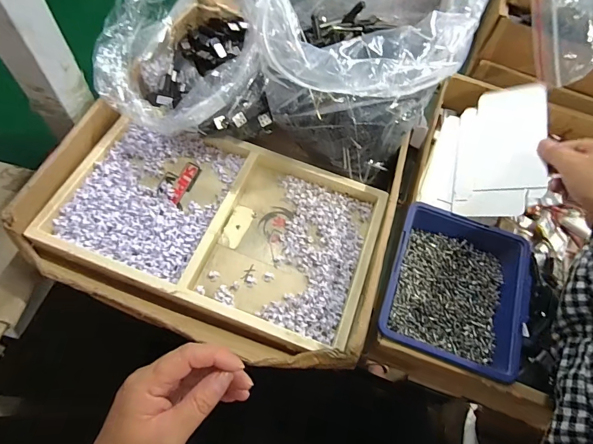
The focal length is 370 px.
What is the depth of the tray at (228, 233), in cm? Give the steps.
Endpoints: (56, 187), (360, 295)
Physical span ≈ 34.3 cm
Apparent span = √((360 − 56)² + (295 − 187)²) = 323 px
Depth = focal length × physical span ÷ apparent span = 370 × 34.3 ÷ 323 = 39.3 cm
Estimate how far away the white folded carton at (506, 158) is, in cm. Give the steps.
Endpoints: (500, 89), (499, 216)
Physical span ≈ 14.7 cm
Apparent span = √((500 − 499)² + (216 − 89)²) = 127 px
Depth = focal length × physical span ÷ apparent span = 370 × 14.7 ÷ 127 = 42.8 cm
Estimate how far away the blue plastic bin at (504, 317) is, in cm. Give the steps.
Endpoints: (391, 269), (528, 315)
Physical span ≈ 13.9 cm
Apparent span = √((528 − 391)² + (315 − 269)²) = 145 px
Depth = focal length × physical span ÷ apparent span = 370 × 13.9 ÷ 145 = 35.5 cm
